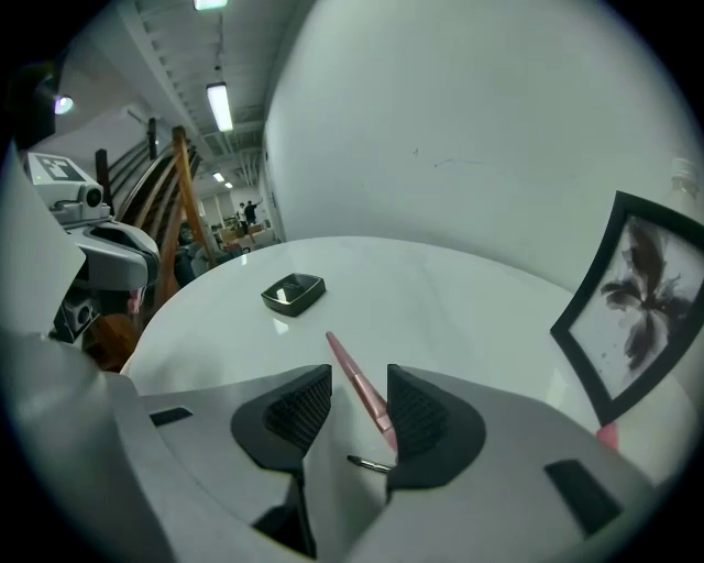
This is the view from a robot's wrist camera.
Input: what is distance of the spot at column 259, row 340 to the camera
In centimeters, please. No need to be exact. Answer in JSON.
Output: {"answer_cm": 16}
Input: Is the spot at column 290, row 311 less than 10 centimeters away from where the picture was taken? Answer in JSON.
Output: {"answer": false}
Input: how far is it the pink pen at column 355, row 378 to the spot at column 314, row 179
In centimeters, please. No need to be exact. Answer in JSON.
Output: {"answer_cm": 109}
Input: Does the pink pen at column 355, row 378 lie beyond 6 centimeters of the camera? Answer in JSON.
Output: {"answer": true}
